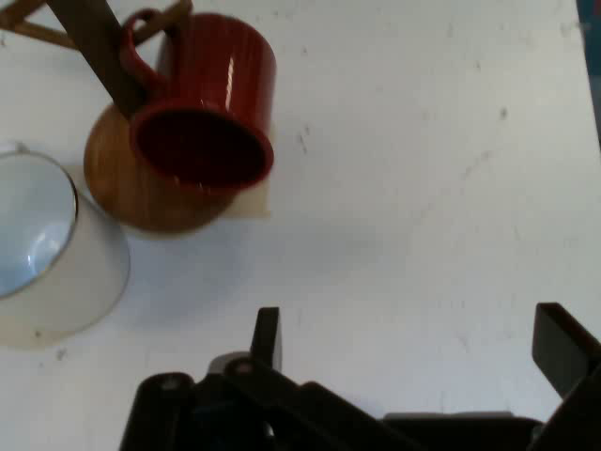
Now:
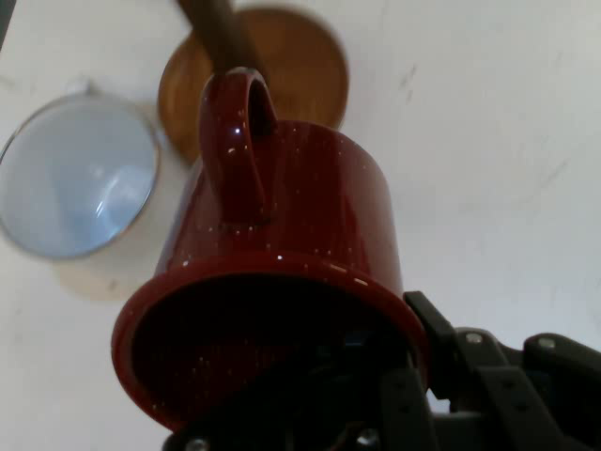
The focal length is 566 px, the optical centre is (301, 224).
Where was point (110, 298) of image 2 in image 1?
[34, 347]
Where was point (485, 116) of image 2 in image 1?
[370, 166]
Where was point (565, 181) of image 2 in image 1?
[437, 216]
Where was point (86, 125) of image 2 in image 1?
[13, 182]
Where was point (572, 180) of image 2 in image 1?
[442, 215]
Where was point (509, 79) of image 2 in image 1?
[388, 134]
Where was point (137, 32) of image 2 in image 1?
[66, 103]
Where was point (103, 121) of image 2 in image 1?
[29, 178]
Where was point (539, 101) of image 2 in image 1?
[413, 151]
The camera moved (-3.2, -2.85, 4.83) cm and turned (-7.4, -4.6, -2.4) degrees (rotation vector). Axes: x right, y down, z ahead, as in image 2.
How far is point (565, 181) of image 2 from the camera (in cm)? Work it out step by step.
In image 1: (437, 216)
Lens distortion: small
Corrected for the turn = (437, 216) rotated by (7.4, 4.6, 2.4) degrees = (490, 148)
Shift in x = 490 − 565 = -75 px
Pixels from centre = 490 − 301 = 189 px
Depth = (focal length × move right − pixels from centre × move ahead) ÷ shift = (566 × (-3.2) − 189 × 4.83) ÷ (-75) = (-1811.2 − 912.87) ÷ (-75) = -2724.07 ÷ (-75) = 36.3 cm
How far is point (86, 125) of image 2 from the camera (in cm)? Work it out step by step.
In image 1: (13, 182)
Lens distortion: small
Corrected for the turn = (13, 182) rotated by (7.4, 4.6, 2.4) degrees = (67, 99)
Shift in y = 99 − 125 = -26 px
Pixels from centre = 99 − 224 = -125 px
Depth = (focal length × move down − pixels from centre × move ahead) ÷ shift = (566 × (-2.85) − (-125) × 4.83) ÷ (-26) = (-1613.1 − (-603.75)) ÷ (-26) = -1009.35 ÷ (-26) = 38.8 cm
